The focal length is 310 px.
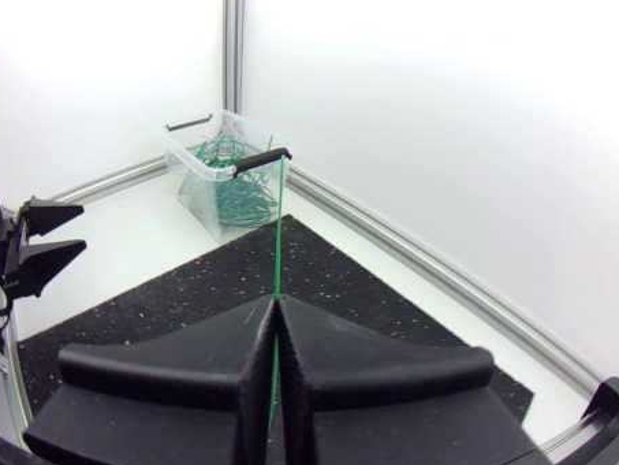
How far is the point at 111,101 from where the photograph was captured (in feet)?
1.904

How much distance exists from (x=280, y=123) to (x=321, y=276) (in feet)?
1.397

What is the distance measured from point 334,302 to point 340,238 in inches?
7.00

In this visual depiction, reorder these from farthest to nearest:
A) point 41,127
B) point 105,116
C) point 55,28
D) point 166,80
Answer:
point 166,80
point 105,116
point 41,127
point 55,28

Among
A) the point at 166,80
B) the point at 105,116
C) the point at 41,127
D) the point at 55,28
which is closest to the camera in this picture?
the point at 55,28

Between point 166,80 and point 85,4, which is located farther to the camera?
point 166,80

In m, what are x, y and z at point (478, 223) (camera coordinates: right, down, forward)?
(0.299, -0.013, 0.489)

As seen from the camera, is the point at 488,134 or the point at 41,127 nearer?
the point at 488,134

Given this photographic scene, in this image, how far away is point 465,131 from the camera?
1.446ft

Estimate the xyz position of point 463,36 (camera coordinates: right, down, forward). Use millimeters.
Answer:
(245, -293, 363)

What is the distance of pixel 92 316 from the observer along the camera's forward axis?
38.9 centimetres

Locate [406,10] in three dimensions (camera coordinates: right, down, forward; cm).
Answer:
(17.2, -36.4, 40.2)

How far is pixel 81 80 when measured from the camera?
0.494 metres

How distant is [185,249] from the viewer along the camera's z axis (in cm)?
55.2

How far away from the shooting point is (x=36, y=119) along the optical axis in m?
0.455

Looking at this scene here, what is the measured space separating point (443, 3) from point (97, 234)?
780 mm

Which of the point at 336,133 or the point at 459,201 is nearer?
the point at 459,201

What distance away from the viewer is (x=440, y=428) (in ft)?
0.110

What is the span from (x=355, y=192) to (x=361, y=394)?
2.137ft

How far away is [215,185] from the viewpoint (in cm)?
46.9

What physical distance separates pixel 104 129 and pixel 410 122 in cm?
68.4

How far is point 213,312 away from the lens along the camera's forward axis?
0.442 meters

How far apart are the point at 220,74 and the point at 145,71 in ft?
0.724
